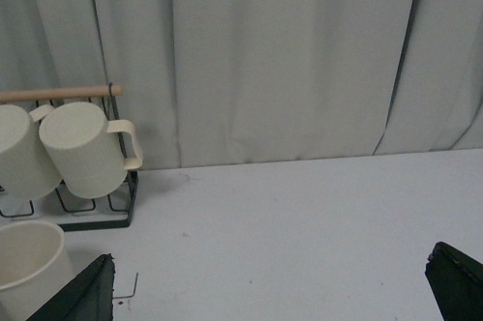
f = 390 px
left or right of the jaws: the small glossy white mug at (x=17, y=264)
left
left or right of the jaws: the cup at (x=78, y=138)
left
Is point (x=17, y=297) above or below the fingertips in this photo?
below
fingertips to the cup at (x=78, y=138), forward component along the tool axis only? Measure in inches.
12.0 inches
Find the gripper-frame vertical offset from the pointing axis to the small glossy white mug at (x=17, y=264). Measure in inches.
down: 8.7 inches
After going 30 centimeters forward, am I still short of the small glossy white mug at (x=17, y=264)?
no
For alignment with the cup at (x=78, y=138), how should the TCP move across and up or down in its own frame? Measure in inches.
left: 6.6 inches, down: 4.4 inches
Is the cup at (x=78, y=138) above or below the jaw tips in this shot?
above
